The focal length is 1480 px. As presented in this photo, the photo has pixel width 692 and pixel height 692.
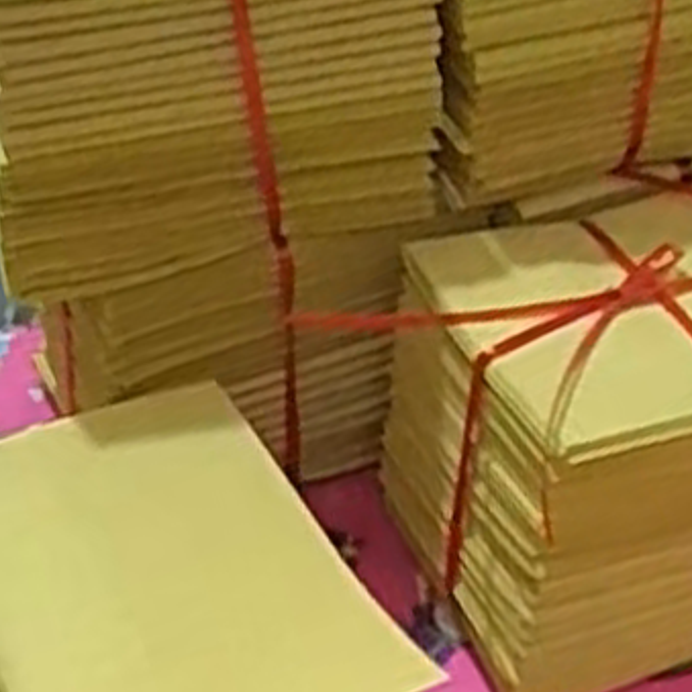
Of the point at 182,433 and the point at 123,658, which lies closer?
the point at 123,658

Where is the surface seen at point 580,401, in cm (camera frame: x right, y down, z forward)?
(7.5, 1.7, 48.7)

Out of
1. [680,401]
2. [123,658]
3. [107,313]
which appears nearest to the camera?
[123,658]

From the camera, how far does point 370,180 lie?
545mm

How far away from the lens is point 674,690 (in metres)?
0.561

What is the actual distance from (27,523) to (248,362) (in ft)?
0.428

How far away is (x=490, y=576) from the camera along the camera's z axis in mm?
536

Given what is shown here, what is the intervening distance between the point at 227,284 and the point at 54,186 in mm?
85

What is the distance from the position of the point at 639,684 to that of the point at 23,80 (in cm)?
31.2

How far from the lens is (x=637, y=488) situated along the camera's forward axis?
0.493 meters

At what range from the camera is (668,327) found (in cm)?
51.5

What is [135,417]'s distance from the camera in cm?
51.9

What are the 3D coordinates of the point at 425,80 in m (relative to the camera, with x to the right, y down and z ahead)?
(0.029, -0.095, 0.524)

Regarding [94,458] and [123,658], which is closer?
[123,658]

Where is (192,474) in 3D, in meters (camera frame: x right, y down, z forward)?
(-0.051, 0.042, 0.491)

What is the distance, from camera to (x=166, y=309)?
553mm

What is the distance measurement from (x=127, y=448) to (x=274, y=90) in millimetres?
133

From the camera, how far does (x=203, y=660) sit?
16.76 inches

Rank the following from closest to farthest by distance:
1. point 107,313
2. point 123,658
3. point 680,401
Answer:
point 123,658 < point 680,401 < point 107,313

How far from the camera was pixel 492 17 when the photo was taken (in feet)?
1.702

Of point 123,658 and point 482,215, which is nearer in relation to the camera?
point 123,658

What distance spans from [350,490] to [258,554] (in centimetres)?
17.7

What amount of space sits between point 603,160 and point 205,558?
0.760 ft
